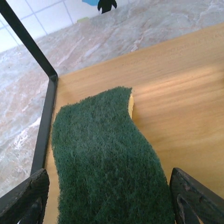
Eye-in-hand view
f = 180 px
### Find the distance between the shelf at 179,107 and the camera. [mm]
Around 152 mm.

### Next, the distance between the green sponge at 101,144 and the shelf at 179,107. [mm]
Estimated: 75 mm.

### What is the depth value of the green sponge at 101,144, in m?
Estimated at 0.118 m.

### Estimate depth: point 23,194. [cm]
6.8 cm from the camera.

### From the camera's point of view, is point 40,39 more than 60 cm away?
no

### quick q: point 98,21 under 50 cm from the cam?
yes

